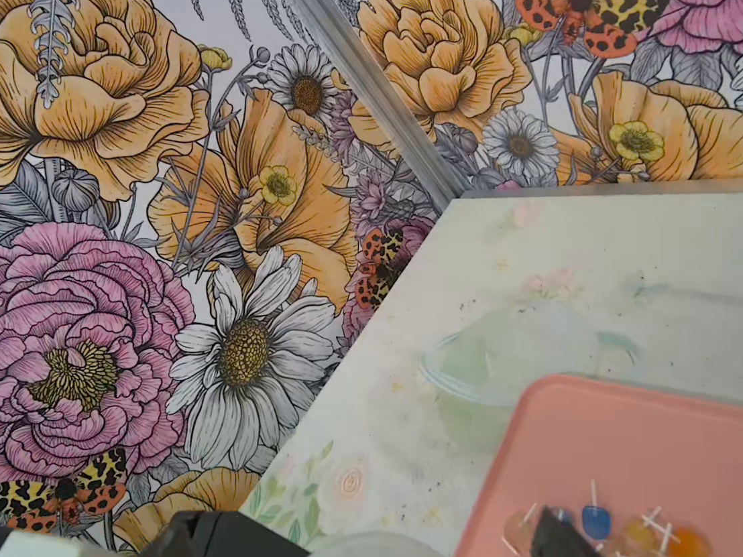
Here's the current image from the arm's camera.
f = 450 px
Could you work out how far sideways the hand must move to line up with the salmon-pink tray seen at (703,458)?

Roughly 25.9 centimetres to the right for the salmon-pink tray.

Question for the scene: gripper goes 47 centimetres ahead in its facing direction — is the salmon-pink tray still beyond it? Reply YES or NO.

NO

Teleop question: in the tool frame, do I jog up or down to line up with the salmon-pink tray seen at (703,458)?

In the end effector's frame, the vertical direction toward the salmon-pink tray seen at (703,458) is down.

